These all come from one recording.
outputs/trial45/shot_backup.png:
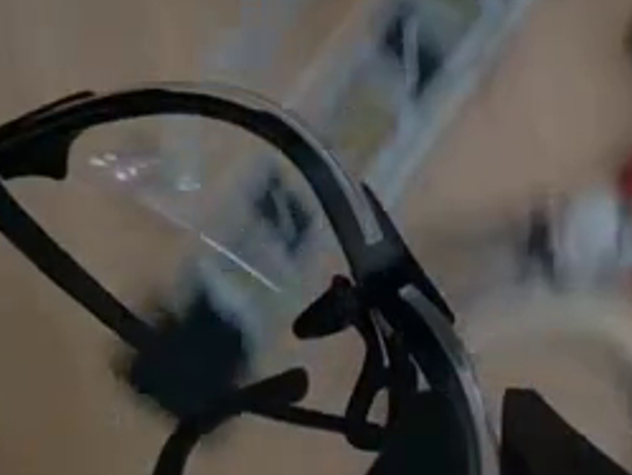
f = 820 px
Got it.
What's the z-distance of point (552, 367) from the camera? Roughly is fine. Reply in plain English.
Maybe 28 cm.
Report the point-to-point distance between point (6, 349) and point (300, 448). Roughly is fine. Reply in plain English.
They're about 11 cm apart.
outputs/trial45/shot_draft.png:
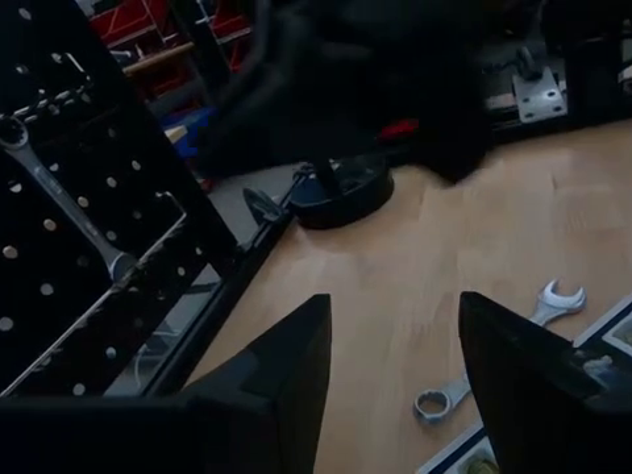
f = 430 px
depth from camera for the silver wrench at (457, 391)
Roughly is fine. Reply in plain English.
I'd say 25 cm.
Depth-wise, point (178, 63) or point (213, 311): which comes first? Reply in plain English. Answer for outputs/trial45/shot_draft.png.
I'd say point (213, 311).
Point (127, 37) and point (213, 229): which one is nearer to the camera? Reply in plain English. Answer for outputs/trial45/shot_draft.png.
Point (213, 229) is nearer the lens.
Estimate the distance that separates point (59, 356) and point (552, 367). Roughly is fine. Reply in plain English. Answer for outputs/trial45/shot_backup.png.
roughly 17 cm
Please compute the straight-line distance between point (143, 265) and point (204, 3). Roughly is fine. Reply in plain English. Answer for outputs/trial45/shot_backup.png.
Estimated: 10 cm.
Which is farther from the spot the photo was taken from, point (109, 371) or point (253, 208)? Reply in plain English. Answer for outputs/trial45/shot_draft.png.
Point (253, 208), it's more distant.
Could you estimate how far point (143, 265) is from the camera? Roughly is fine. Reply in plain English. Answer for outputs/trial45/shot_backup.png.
I'd estimate 30 cm.
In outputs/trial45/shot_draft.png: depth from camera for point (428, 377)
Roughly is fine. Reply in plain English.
27 cm or so.
